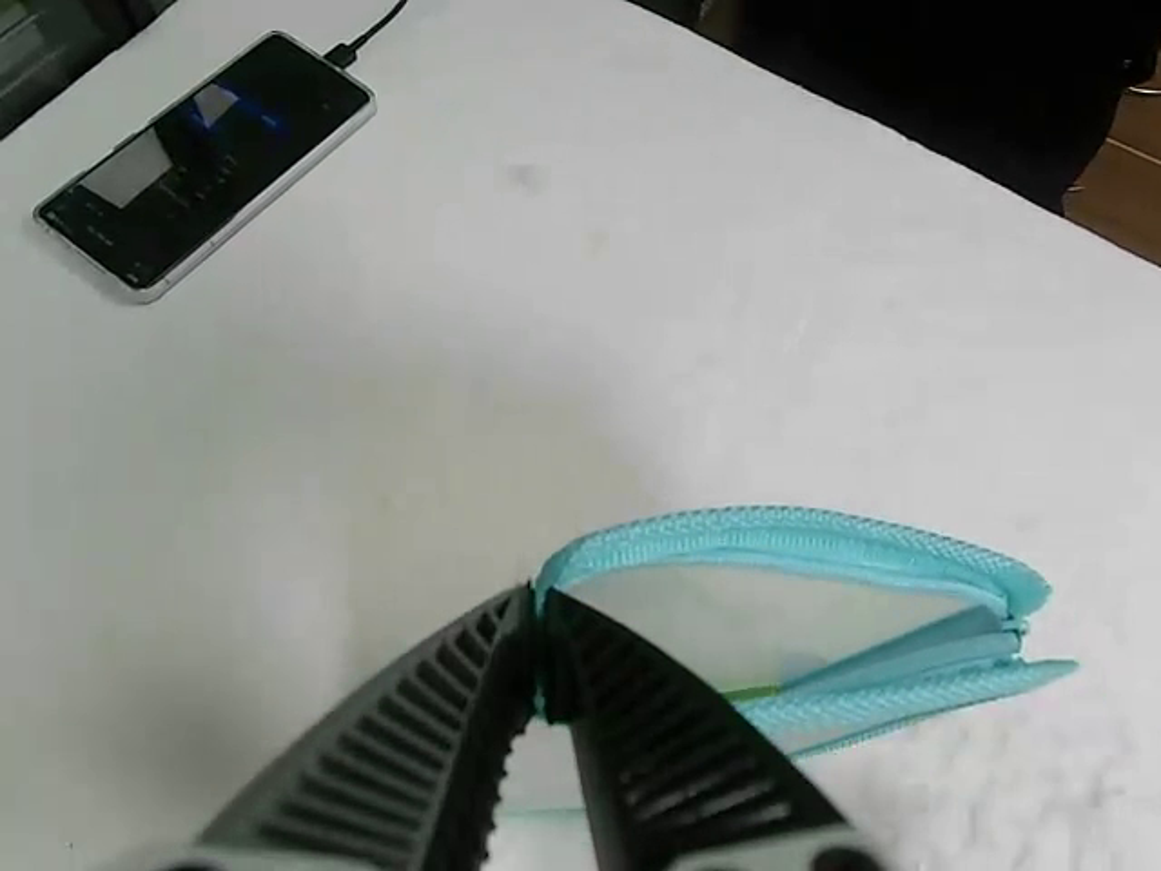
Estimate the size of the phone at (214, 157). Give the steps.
True span ≈ 15.3 cm
Edge pixels: (88, 259), (334, 62)
Span in pixels = √((334 − 88)² + (259 − 62)²) = 315 px
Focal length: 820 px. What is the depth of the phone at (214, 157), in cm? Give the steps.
Distance = focal length × true span ÷ span in pixels = 820 × 15.3 ÷ 315 = 39.8 cm
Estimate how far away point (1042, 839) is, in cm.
30.5
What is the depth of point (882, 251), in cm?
38.9
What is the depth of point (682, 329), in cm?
37.6
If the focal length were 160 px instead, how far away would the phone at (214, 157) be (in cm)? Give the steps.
Distance = focal length × true span ÷ span in pixels = 160 × 15.3 ÷ 315 = 7.8 cm
